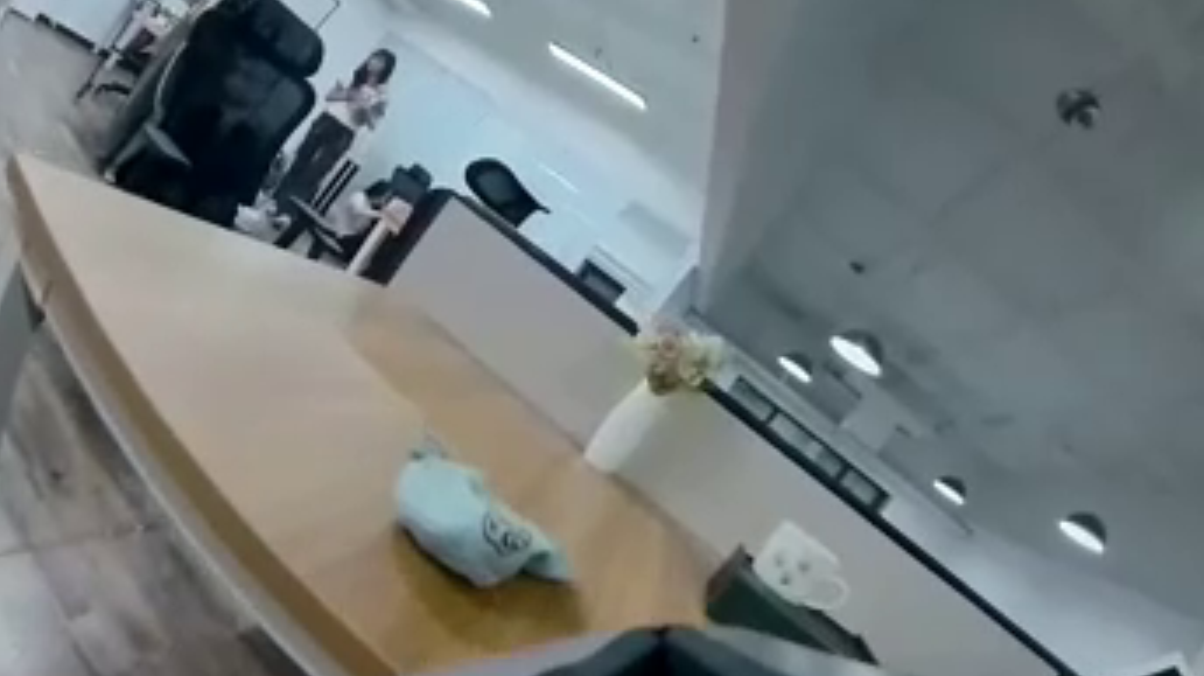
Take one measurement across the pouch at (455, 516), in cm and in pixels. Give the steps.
Actual span ≈ 11.5 cm
Opposite edges: (401, 466), (519, 576)
Span in pixels = √((519 − 401)² + (576 − 466)²) = 161 px
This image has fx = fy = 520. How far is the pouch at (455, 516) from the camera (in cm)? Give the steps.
Depth = focal length × actual span ÷ span in pixels = 520 × 11.5 ÷ 161 = 37.1 cm
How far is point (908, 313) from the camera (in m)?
5.44
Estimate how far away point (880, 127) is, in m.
3.55
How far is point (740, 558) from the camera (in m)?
0.70
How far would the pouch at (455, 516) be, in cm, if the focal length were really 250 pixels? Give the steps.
Depth = focal length × actual span ÷ span in pixels = 250 × 11.5 ÷ 161 = 17.9 cm
